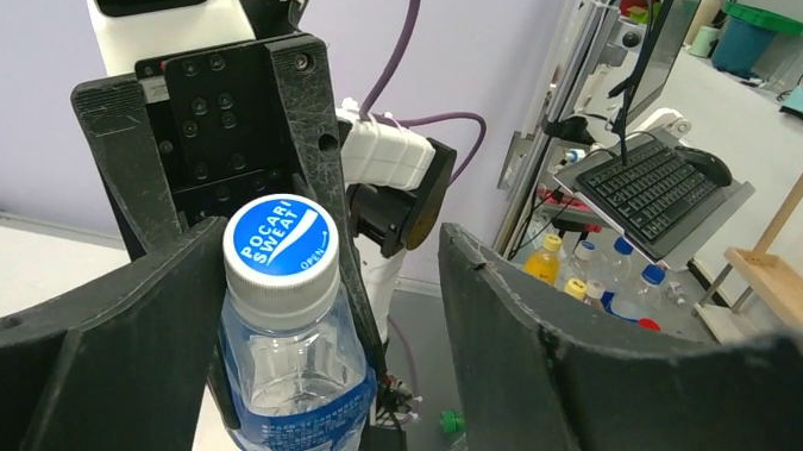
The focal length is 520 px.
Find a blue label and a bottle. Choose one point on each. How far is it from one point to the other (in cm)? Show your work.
Blue label: at (282, 236), depth ≈ 13.0 cm
Bottle: at (300, 373), depth ≈ 14.2 cm
Offset across the image ≈ 3.9 cm
Depth offset = 14.2 - 13.0 = 1.2 cm
Straight-line distance = sqrt(offset across the image^2 + depth offset^2) = sqrt(3.9^2 + 1.2^2) = 4.1 cm
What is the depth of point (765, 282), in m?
2.01
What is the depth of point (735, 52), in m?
2.78
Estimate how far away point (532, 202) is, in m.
0.92
